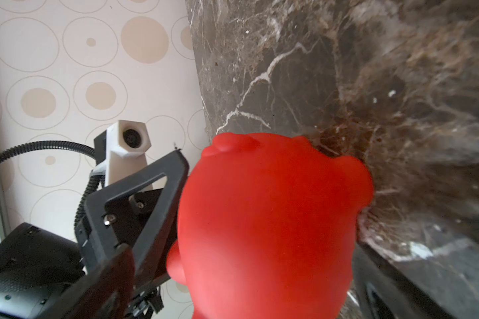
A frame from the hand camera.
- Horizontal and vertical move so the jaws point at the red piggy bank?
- 0.6 centimeters to the right; 0.8 centimeters up
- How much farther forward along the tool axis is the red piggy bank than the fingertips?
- 0.5 centimeters
